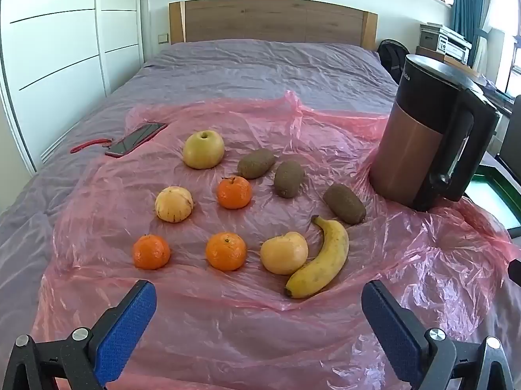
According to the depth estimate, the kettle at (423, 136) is 10.4in from the camera.
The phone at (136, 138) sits 19.8in from the camera.
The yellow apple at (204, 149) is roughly 2.9in across.
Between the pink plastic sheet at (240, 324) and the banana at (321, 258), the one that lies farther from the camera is the banana.
